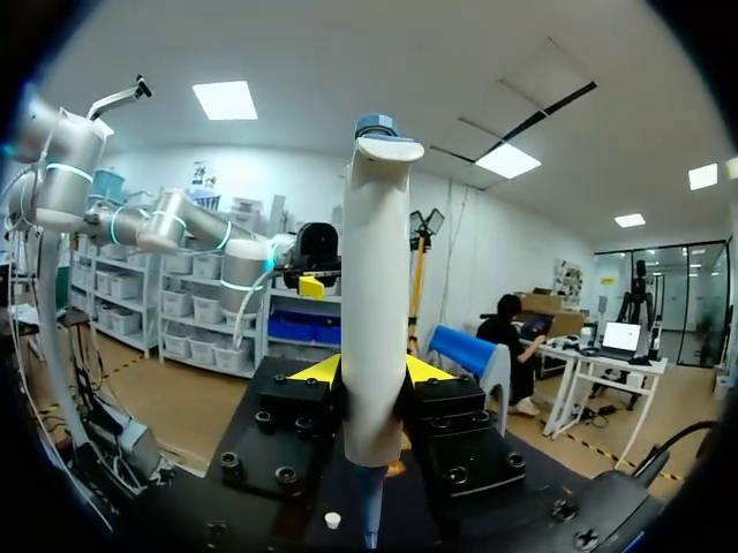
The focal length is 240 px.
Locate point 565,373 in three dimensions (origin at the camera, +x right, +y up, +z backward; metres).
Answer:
(1.453, -0.796, -1.287)

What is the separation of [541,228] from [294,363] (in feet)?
14.122

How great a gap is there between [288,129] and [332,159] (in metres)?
0.672

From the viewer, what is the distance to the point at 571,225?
3.653 metres

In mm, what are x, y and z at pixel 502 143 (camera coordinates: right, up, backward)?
(1302, 1276, -1986)

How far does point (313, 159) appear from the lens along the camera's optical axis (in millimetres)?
2645

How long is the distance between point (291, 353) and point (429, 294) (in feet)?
5.646

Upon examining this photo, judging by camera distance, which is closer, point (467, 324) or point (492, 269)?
point (467, 324)

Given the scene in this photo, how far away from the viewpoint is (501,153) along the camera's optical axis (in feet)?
7.063

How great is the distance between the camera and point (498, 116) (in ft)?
5.309

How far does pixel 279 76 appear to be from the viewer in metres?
1.404

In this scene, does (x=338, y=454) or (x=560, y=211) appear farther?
(x=560, y=211)

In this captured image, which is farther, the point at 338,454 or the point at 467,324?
the point at 467,324

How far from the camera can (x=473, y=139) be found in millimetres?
2072

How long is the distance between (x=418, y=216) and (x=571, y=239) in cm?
389.5

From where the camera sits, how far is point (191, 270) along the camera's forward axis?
6.134 feet

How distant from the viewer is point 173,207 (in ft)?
1.582
